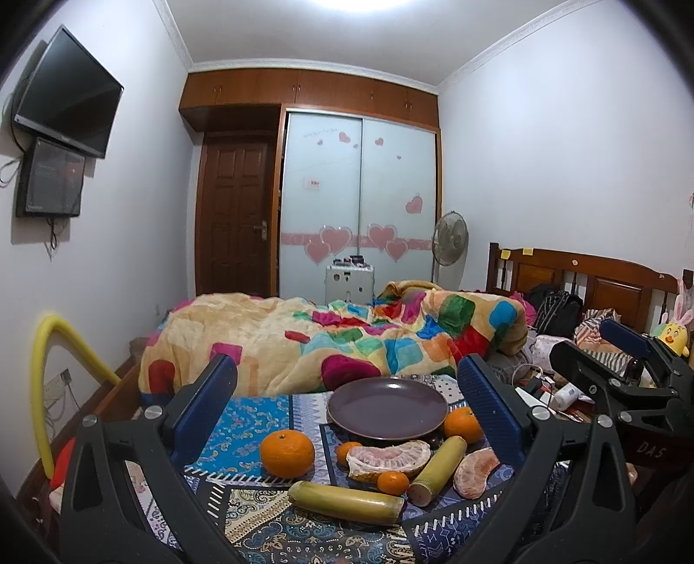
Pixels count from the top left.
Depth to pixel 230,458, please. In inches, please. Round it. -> 11 in
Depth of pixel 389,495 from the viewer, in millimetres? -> 199 mm
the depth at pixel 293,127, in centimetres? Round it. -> 205 cm
